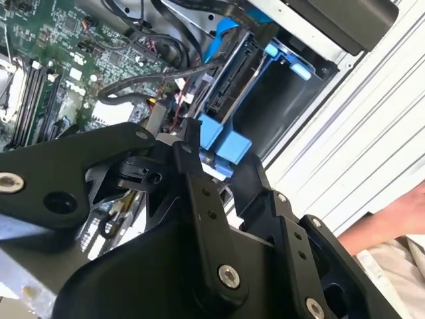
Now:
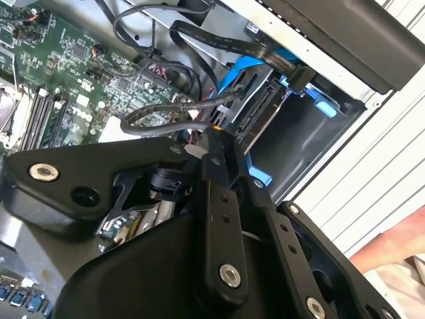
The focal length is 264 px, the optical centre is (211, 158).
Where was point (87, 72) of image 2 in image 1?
[78, 45]
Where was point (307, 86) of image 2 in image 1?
[283, 48]
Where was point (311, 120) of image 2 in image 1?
[293, 89]
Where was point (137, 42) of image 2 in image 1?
[126, 14]
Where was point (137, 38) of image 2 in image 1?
[127, 11]
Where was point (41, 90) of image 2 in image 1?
[34, 62]
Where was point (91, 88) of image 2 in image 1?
[84, 61]
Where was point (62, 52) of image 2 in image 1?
[54, 24]
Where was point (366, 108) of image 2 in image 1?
[338, 70]
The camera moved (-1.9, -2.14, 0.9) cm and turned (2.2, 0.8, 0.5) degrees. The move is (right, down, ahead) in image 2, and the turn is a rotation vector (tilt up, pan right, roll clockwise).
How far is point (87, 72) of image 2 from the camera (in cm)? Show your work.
Same point in image 1: (78, 45)
Lens distortion: small
Corrected for the turn = (78, 45) rotated by (-2.2, -0.8, -0.5) degrees = (75, 57)
Disparity in y = 57 − 72 = -15 px
Pixels from centre = 57 − 158 = -101 px
Depth = (focal length × move down − pixels from centre × move ahead) ÷ disparity = (264 × (-2.14) − (-101) × 0.9) ÷ (-15) = (-564.96 − (-90.9)) ÷ (-15) = -474.06 ÷ (-15) = 31.6 cm
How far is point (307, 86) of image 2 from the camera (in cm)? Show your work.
Same point in image 1: (283, 48)
Lens distortion: small
Corrected for the turn = (283, 48) rotated by (-2.2, -0.8, -0.5) degrees = (277, 59)
Disparity in x = 277 − 307 = -30 px
Pixels from centre = 277 − 211 = 66 px
Depth = (focal length × move right − pixels from centre × move ahead) ÷ disparity = (264 × (-1.9) − 66 × 0.9) ÷ (-30) = (-501.6 − 59.4) ÷ (-30) = -561 ÷ (-30) = 18.7 cm
